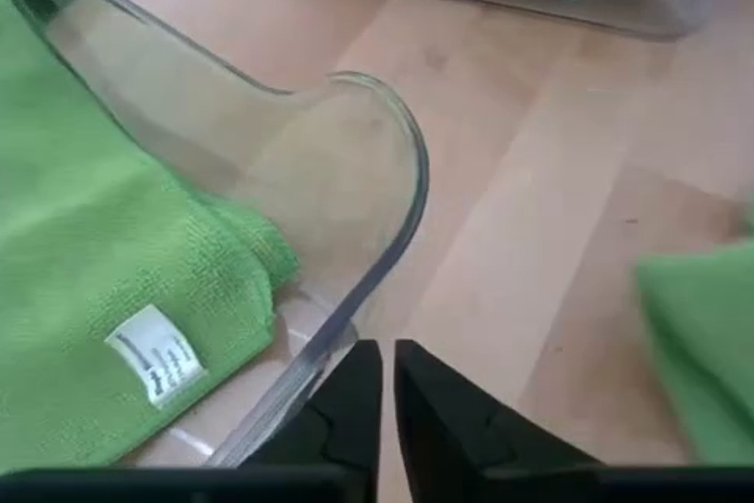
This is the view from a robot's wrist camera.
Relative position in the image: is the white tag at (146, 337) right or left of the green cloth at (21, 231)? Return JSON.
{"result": "right"}
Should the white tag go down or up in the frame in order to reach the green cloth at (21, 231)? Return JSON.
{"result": "up"}
